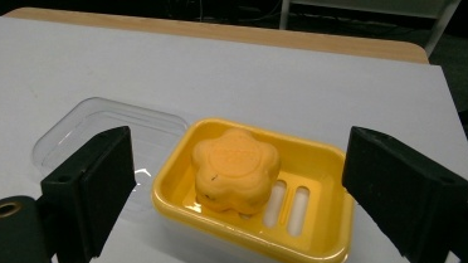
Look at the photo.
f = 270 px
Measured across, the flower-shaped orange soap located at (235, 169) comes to 5.8 cm.
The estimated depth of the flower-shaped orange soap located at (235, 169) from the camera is 18.1 cm.
